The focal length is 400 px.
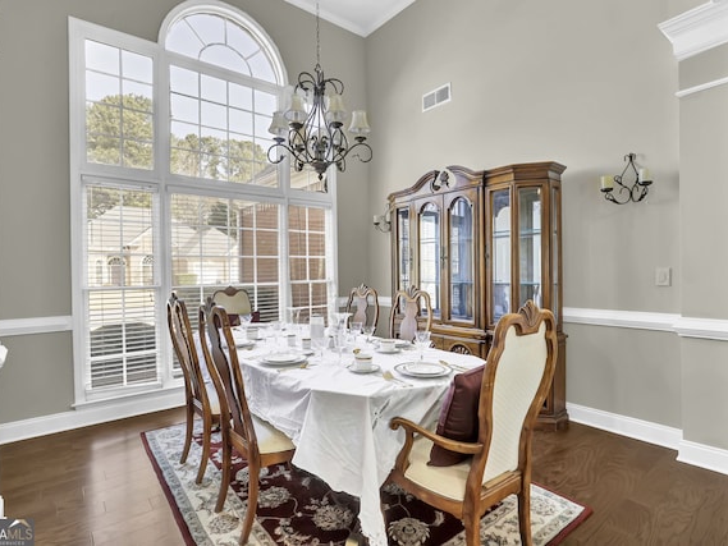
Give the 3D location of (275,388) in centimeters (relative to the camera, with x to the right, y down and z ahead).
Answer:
(-44, 57, 199)

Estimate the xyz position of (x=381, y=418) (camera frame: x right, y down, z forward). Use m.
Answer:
(0.07, 0.61, 1.68)

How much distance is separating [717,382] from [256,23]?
204 inches

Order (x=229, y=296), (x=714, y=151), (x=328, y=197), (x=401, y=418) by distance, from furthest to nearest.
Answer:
(x=328, y=197) → (x=229, y=296) → (x=714, y=151) → (x=401, y=418)

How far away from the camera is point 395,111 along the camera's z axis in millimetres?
5061

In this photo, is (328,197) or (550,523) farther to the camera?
(328,197)

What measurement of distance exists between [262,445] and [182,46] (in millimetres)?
3941

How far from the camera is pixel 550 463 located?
2696 millimetres

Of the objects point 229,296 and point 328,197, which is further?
point 328,197

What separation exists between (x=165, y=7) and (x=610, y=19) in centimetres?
393

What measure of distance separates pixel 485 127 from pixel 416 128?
98 cm

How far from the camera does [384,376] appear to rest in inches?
76.6

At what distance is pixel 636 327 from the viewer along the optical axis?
3097 mm

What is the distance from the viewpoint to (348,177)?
17.2 ft

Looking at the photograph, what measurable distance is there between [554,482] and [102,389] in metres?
3.61

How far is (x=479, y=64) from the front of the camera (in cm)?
409

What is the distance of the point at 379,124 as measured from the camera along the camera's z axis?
5310 millimetres

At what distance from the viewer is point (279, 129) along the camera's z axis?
279cm

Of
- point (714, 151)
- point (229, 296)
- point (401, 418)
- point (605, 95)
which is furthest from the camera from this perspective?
point (229, 296)

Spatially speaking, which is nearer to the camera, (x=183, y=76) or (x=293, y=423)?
(x=293, y=423)

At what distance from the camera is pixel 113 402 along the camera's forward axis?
355cm

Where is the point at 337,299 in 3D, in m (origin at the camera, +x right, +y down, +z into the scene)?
(-0.34, 0.33, 5.02)

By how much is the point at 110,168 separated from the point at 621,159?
14.0 ft
